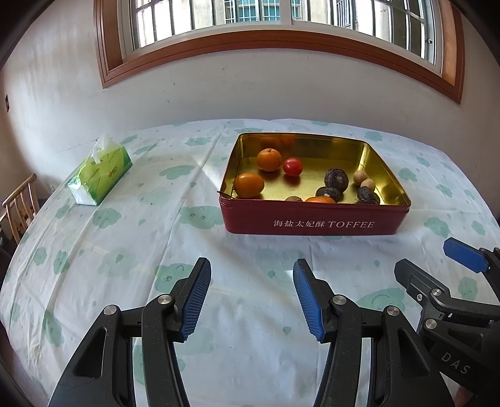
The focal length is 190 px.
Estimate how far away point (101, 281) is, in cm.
17.5
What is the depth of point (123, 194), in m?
0.29
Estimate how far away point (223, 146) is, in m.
0.39
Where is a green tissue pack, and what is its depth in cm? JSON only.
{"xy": [108, 161], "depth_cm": 29.7}
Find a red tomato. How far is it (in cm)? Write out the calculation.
Location: (292, 166)
Opposite edges: (282, 167), (302, 167)
Apparent span = 302 - 282 = 20 px
Real span ≈ 3.1 cm
Distance = focal length × real span / apparent span = 190 × 3.1 / 20 = 29.4 cm
